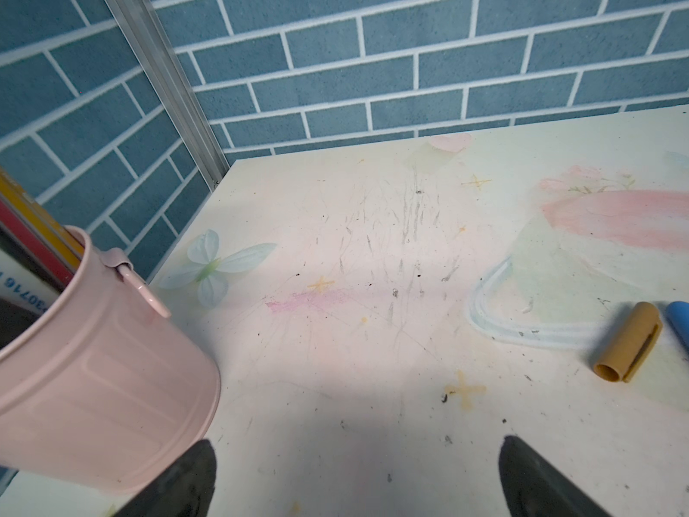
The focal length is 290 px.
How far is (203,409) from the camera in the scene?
7.21 inches

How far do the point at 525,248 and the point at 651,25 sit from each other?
279mm

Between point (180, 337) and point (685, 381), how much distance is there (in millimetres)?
292

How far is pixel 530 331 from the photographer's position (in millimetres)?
183

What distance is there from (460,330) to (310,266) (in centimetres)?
13.7

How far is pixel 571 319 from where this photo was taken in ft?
0.600

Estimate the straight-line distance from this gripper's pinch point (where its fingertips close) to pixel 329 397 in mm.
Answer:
92

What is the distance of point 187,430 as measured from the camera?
0.572 feet

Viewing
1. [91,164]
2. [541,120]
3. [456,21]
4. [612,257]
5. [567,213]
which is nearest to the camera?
[612,257]

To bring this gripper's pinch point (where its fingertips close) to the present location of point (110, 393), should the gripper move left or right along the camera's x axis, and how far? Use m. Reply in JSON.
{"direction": "left", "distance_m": 0.111}

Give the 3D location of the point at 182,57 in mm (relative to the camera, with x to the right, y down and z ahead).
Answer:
(-185, -214, 355)

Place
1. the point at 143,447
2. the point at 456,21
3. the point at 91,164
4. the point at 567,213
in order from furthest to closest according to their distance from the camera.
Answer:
the point at 91,164, the point at 456,21, the point at 567,213, the point at 143,447

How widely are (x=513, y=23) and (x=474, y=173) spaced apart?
14.3 cm

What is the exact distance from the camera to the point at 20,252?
12.9cm

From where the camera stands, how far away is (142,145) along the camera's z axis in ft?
1.261

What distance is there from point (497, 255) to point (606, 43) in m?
0.272

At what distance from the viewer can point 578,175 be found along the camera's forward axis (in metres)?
0.283

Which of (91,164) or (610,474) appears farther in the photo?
(91,164)

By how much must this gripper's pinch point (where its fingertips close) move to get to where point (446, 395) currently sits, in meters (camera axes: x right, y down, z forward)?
(0.057, 0.021, 0.074)

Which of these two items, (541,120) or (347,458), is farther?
(541,120)

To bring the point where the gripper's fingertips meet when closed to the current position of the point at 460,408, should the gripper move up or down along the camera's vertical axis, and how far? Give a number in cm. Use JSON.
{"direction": "down", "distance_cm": 2.5}

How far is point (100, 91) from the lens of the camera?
1.122 feet

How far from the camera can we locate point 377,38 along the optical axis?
32.6 cm

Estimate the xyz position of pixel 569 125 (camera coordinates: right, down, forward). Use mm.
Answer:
(275, -151, 351)

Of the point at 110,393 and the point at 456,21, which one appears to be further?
the point at 456,21

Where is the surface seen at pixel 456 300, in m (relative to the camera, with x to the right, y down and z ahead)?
(0.083, 0.030, 0.209)

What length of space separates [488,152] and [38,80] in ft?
1.501
